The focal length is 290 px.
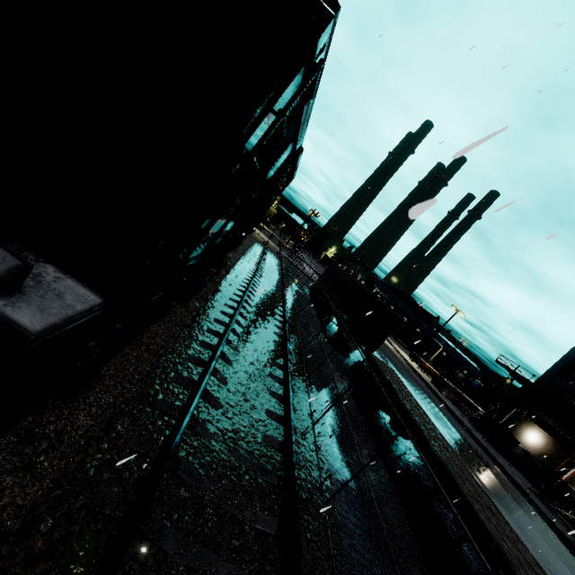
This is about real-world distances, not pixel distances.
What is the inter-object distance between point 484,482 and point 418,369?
82.6ft

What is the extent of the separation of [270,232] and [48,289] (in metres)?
58.6

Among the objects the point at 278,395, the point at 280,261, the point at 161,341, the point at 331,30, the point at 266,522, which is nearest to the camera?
the point at 331,30

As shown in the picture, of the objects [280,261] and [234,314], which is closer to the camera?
[234,314]

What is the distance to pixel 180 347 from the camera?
6023 millimetres

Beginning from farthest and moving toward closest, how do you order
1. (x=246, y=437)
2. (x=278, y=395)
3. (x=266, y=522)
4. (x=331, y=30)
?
(x=278, y=395), (x=246, y=437), (x=266, y=522), (x=331, y=30)

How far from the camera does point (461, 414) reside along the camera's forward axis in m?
33.0

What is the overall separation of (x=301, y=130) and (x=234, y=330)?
5309 millimetres

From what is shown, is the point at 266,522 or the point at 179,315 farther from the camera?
the point at 179,315

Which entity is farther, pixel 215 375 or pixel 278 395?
pixel 278 395

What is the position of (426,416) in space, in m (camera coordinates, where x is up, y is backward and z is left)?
(-5.07, -11.31, -5.46)

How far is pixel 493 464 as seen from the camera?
72.5 feet

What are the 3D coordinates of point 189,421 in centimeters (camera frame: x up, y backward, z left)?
(-205, -438, 150)

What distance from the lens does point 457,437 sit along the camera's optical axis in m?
20.8

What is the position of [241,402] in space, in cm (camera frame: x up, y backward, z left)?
(-234, -582, 94)

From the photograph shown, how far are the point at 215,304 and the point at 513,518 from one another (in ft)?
56.8

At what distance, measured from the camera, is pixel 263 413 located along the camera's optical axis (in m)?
6.05

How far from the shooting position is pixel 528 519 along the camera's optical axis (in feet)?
51.1

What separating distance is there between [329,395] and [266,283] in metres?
8.09

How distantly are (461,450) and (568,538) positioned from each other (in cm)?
787

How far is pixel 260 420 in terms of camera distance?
228 inches

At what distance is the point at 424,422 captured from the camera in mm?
10188

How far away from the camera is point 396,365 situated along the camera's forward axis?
97.0 ft
